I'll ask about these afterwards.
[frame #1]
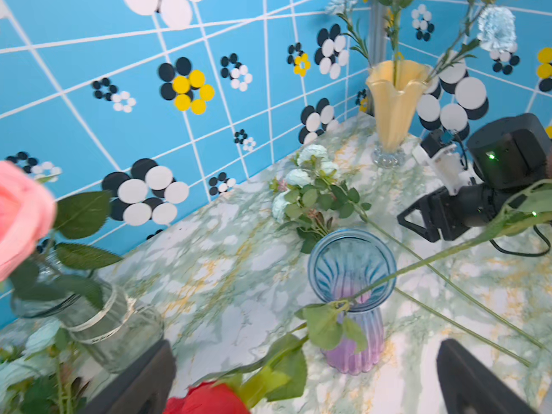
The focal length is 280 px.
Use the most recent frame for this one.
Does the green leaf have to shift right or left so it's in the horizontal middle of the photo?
Right
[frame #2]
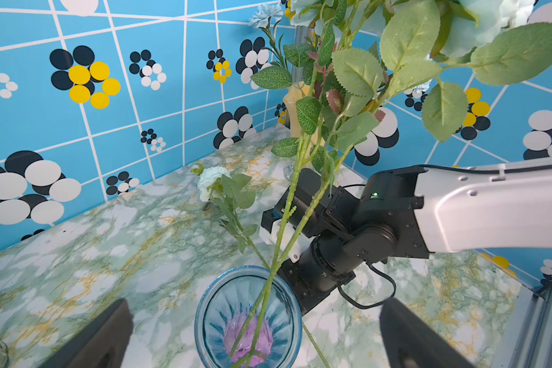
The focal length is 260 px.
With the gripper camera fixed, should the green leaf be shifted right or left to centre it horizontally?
Left
